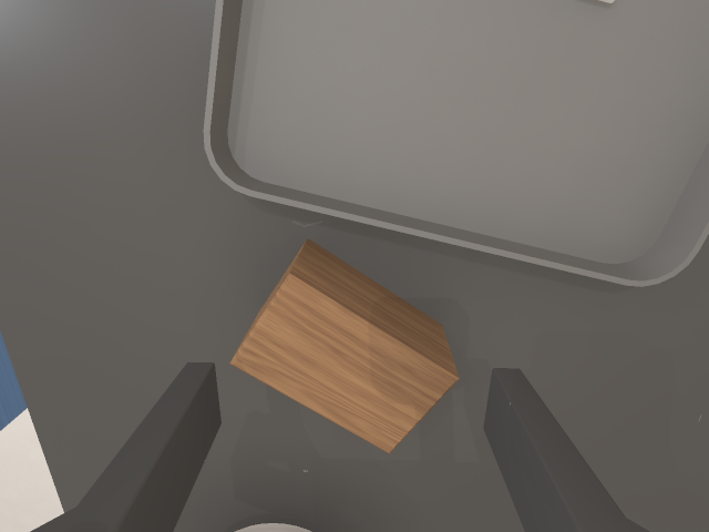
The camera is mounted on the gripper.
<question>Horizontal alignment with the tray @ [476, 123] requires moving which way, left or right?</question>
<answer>Right!</answer>
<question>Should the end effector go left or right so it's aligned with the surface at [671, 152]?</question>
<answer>Right.</answer>
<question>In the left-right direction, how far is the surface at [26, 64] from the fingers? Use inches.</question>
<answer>Close to 4.5 in left.</answer>
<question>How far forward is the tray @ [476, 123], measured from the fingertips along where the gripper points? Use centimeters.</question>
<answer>Still 4.9 cm.</answer>
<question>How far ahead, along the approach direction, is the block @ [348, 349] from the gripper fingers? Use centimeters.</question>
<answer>Around 1.5 cm forward.</answer>
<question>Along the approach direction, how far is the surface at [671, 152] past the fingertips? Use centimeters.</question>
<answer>About 4.7 cm.</answer>
